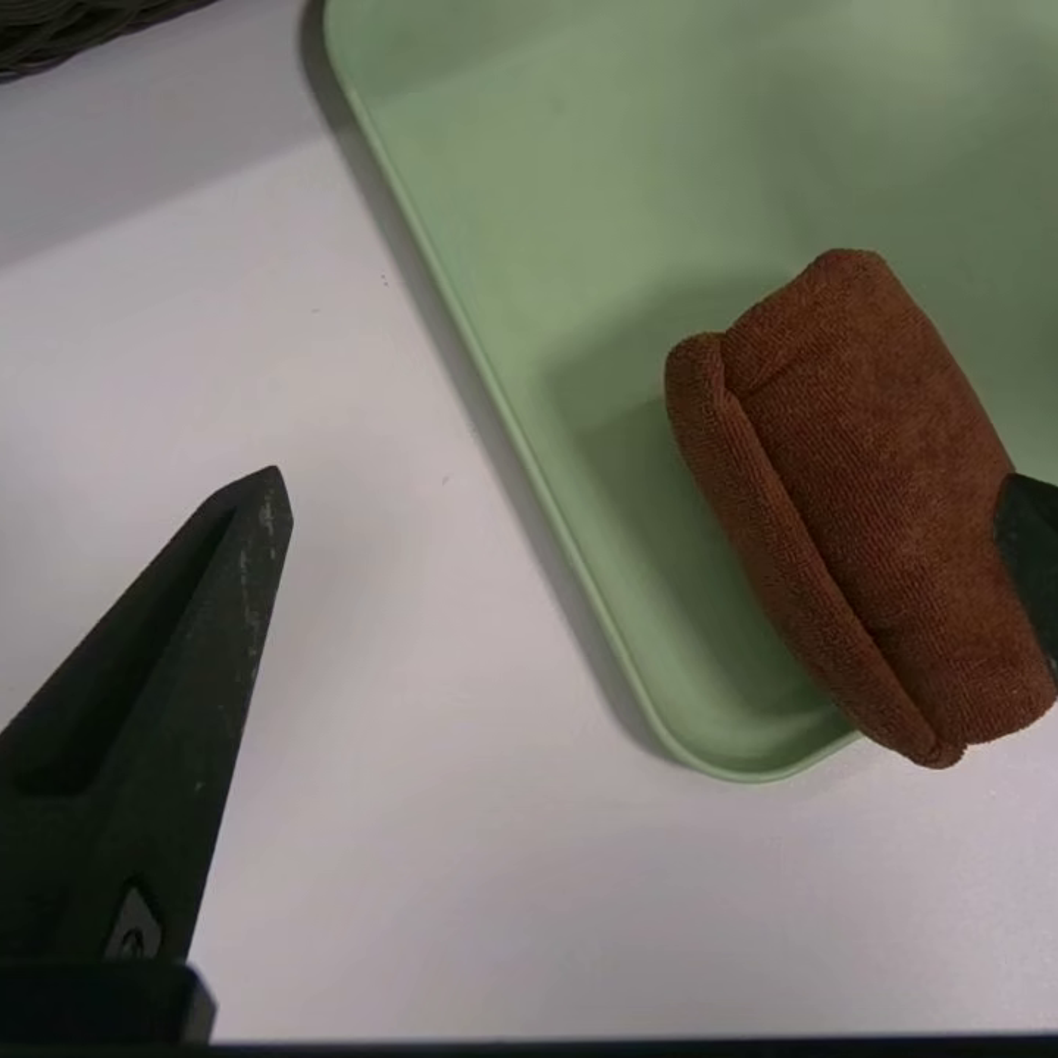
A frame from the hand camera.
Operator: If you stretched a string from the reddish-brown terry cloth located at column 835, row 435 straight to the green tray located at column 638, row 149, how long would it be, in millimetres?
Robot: 123 mm.
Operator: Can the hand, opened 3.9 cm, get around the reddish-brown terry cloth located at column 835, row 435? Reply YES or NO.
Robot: NO.
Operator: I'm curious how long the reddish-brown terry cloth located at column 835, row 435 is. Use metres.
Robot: 0.120 m.
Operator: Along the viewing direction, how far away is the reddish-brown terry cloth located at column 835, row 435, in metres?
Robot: 0.226 m.
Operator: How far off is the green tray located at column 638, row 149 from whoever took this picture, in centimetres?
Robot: 29.1 cm.
